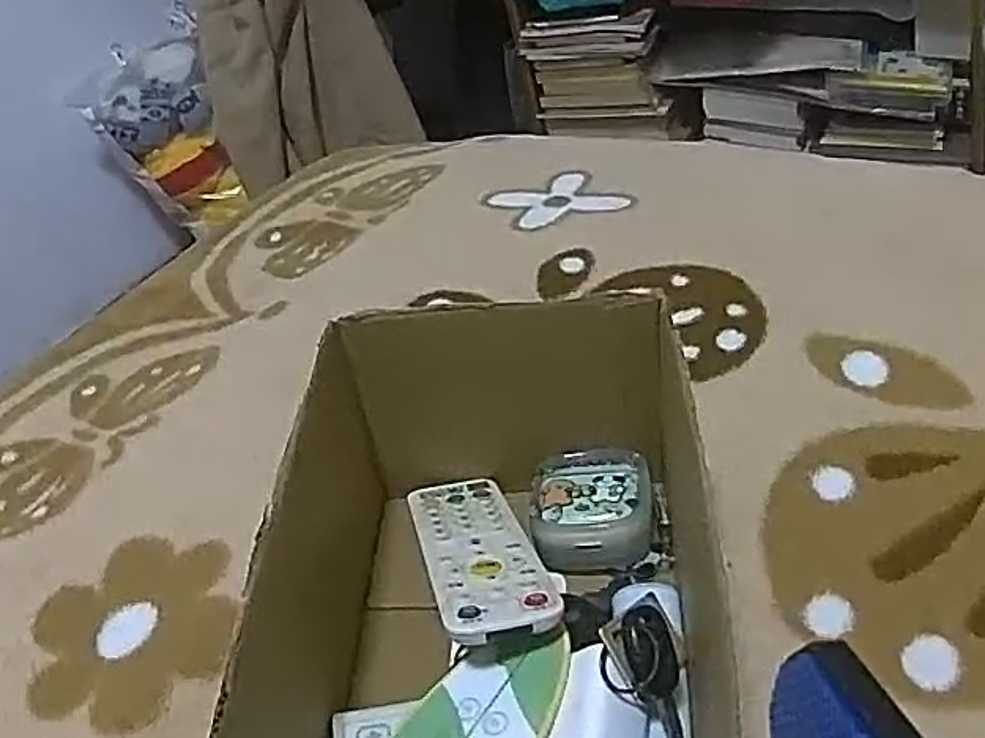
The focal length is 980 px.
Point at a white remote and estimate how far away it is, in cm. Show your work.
Location: (490, 585)
Endpoints: (429, 575), (531, 546)
Apparent span = sqrt((531 - 429)^2 + (575 - 546)^2) = 106 px
Real span ≈ 4.0 cm
Depth = focal length * real span / apparent span = 980 * 4.0 / 106 = 37.0 cm
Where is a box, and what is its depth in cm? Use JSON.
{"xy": [412, 401], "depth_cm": 43.3}
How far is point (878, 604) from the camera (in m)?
0.351
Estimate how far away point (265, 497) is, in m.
0.495
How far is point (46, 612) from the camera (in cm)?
46.0
